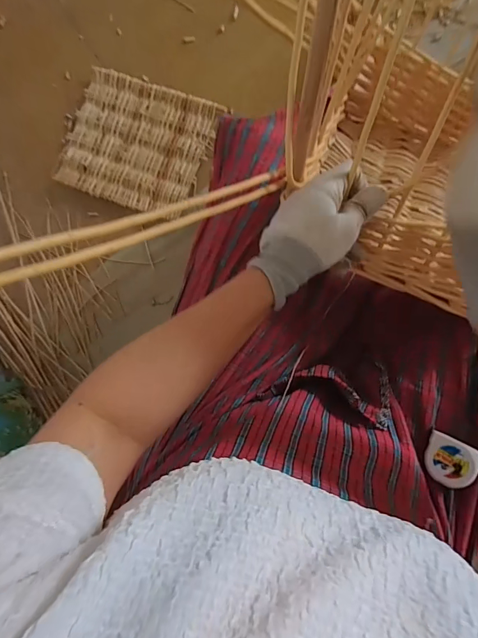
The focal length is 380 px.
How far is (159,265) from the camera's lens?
2.842ft

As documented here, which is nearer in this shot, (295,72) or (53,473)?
(53,473)

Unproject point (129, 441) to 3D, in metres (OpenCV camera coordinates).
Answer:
(-0.090, 0.101, 0.313)

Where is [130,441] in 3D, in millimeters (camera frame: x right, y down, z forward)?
(-90, 101, 314)

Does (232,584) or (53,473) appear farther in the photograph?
(53,473)

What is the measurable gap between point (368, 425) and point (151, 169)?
701 millimetres

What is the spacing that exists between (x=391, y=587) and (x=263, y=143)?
43.0 centimetres

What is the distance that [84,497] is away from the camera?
0.745 feet

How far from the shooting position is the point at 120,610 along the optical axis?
160 millimetres

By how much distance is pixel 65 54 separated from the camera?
86.1cm

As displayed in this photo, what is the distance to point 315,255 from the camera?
34.0 centimetres

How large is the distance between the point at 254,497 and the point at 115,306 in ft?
2.332

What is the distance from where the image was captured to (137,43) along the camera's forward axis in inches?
33.58

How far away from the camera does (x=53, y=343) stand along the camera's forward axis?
884mm

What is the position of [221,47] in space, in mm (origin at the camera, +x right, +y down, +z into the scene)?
(-37, -587, 822)

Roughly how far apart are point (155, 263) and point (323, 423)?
0.586 m

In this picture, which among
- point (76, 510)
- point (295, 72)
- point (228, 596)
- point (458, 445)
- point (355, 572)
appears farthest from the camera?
point (458, 445)

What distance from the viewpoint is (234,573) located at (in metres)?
0.184

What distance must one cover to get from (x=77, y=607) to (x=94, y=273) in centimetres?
80.4

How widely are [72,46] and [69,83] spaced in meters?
0.081

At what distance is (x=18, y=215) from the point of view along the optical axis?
0.873 meters

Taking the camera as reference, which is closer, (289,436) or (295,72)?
(295,72)

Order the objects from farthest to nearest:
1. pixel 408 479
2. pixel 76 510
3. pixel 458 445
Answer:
pixel 458 445
pixel 408 479
pixel 76 510
